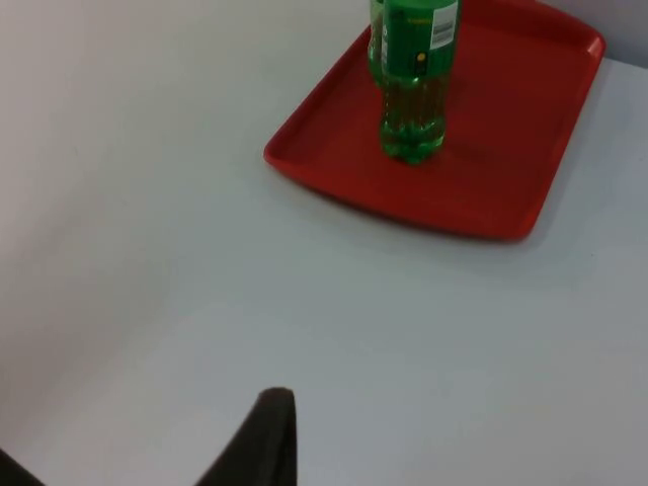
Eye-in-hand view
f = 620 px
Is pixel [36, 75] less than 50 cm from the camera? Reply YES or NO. NO.
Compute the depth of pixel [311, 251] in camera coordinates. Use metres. 0.52 m.
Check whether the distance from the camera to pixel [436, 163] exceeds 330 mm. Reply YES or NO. YES.
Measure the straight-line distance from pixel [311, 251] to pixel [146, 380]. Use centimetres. 17 cm.
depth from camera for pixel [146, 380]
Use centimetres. 45 cm.
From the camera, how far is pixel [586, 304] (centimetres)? 47 cm.
